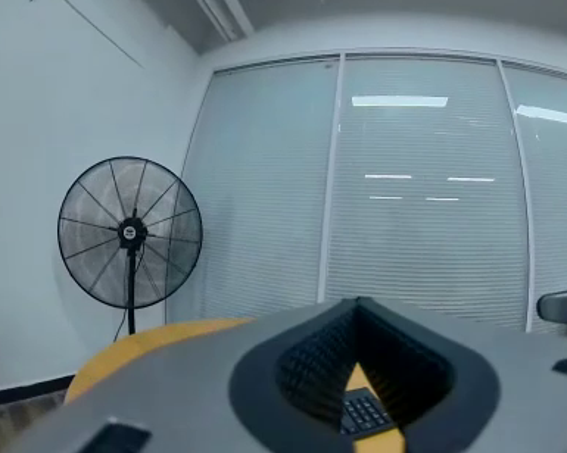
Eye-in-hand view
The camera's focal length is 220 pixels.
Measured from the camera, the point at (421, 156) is 96.0 cm away.
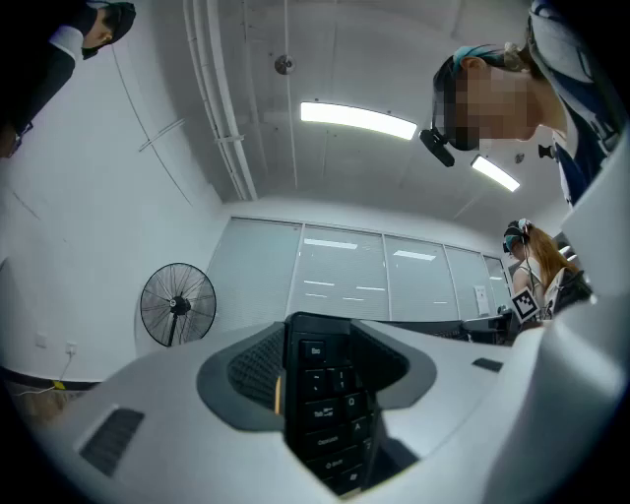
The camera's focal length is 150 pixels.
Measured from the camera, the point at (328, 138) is 193.5 cm away.
